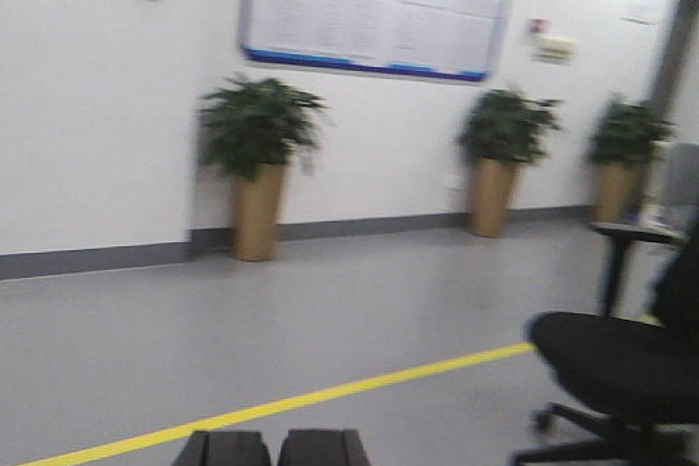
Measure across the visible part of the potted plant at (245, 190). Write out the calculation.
Actual size ≈ 91.6 cm
Opposite edges: (233, 253), (268, 78)
Size in pixels = √((268 − 233)² + (253 − 78)²) = 178 px
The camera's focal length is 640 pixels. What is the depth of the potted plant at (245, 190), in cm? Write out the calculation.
Depth = focal length × actual size ÷ size in pixels = 640 × 91.6 ÷ 178 = 329.3 cm
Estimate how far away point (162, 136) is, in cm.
305.4
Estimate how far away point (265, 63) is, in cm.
341.9
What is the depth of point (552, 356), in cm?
162.3
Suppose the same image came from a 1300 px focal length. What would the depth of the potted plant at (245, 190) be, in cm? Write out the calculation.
Depth = focal length × actual size ÷ size in pixels = 1300 × 91.6 ÷ 178 = 669.0 cm
